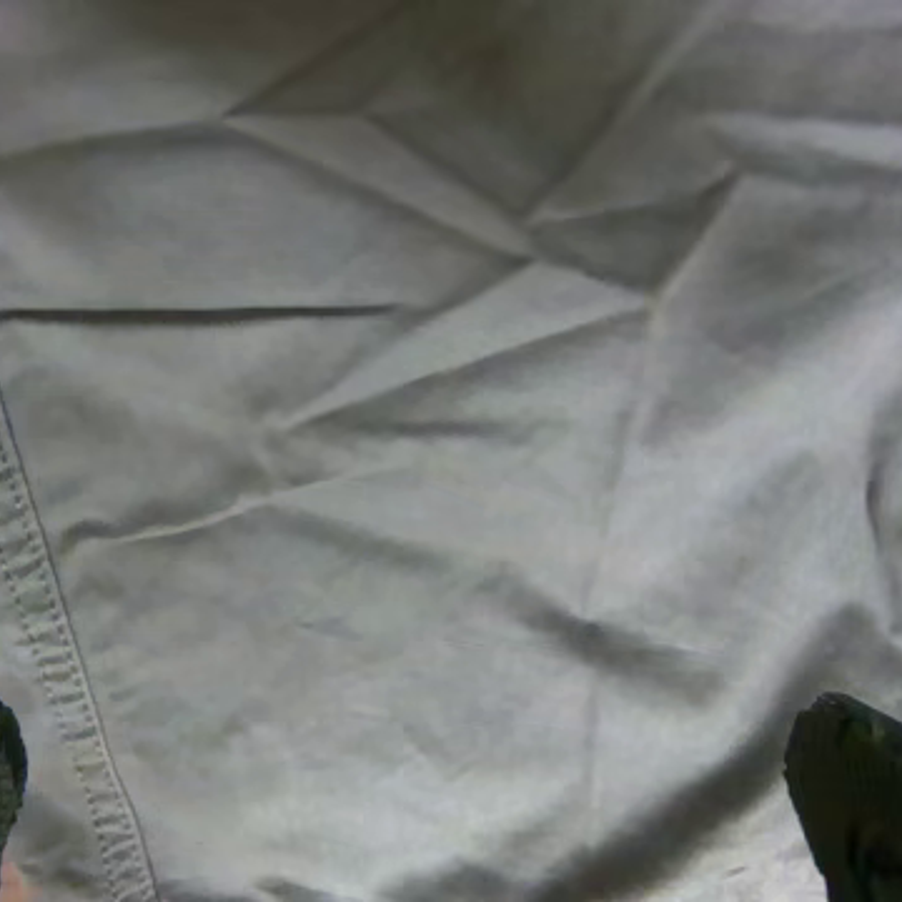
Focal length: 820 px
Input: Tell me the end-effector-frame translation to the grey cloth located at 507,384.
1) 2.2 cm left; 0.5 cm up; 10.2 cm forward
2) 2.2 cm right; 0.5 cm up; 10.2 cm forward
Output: 2
